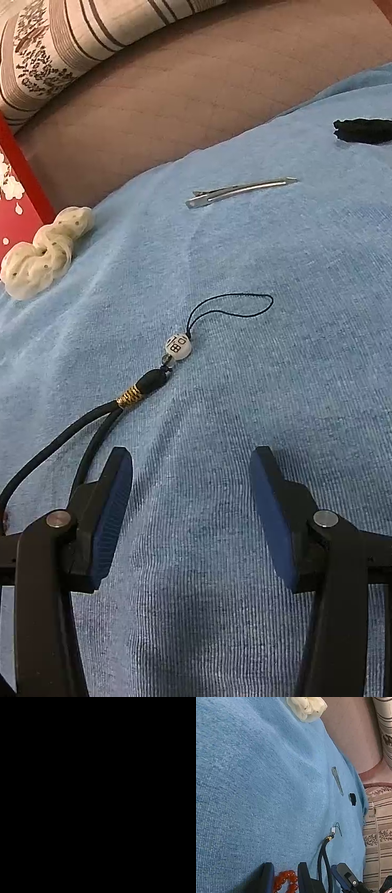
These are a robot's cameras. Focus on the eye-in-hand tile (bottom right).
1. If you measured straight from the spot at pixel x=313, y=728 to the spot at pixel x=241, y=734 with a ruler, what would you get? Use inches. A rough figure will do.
about 8 inches
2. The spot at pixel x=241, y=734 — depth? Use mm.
about 105 millimetres
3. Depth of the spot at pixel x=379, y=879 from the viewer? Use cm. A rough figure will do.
about 55 centimetres
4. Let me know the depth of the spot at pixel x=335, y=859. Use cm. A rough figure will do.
about 27 centimetres
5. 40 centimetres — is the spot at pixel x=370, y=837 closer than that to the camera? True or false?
false
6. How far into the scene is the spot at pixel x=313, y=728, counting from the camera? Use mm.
about 276 millimetres
